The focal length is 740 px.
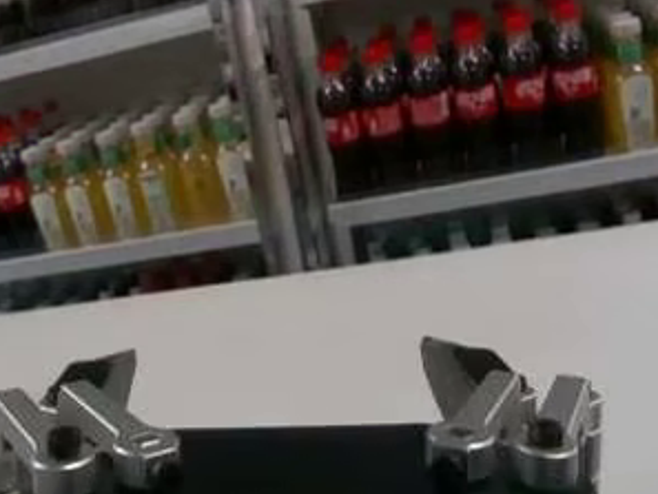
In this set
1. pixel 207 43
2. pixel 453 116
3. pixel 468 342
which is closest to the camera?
pixel 468 342

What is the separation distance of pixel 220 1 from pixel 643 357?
0.818 m

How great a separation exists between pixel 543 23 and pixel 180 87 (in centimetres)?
71.6

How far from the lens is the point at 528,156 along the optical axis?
114.7 centimetres

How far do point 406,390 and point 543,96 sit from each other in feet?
2.417

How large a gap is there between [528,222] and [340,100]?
1.377 feet

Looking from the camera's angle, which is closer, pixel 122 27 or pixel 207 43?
pixel 122 27

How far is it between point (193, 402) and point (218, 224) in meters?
0.707

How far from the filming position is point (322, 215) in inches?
47.40

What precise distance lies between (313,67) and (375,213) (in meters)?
0.257

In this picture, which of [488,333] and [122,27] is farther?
[122,27]

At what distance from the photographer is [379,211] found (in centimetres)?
117.1

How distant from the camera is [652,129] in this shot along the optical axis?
110.9cm

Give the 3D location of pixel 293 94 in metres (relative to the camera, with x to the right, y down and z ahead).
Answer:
(-0.060, -0.249, 1.180)

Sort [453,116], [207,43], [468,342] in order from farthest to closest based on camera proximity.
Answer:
[207,43] > [453,116] > [468,342]

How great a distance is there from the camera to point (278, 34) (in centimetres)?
114.0

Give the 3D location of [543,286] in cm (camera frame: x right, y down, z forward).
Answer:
(17.0, 3.1, 60.9)

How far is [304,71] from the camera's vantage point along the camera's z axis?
3.863ft

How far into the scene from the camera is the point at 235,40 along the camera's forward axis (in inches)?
43.13

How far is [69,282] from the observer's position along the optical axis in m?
1.535

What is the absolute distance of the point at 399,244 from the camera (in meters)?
1.379

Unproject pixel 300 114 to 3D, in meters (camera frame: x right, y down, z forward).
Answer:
(-0.049, -0.218, 1.191)

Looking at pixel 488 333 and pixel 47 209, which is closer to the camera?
pixel 488 333
